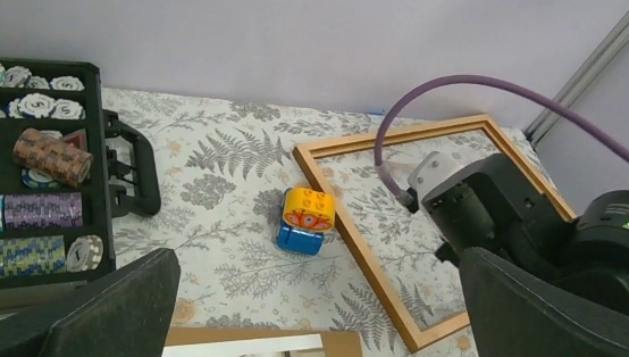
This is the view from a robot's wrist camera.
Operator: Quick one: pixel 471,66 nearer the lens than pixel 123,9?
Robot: no
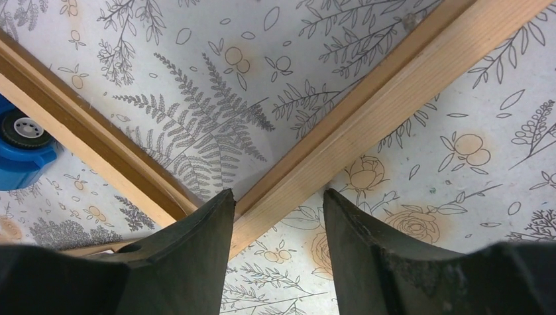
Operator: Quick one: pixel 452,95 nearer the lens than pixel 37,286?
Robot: no
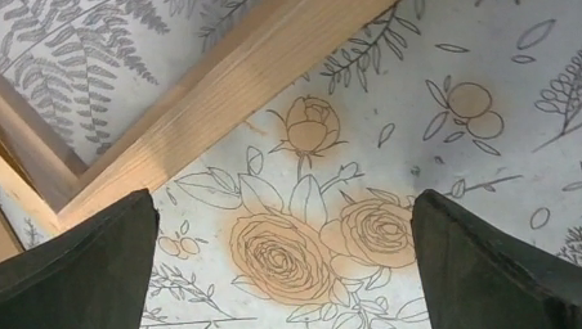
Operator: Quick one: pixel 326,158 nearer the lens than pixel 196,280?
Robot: yes
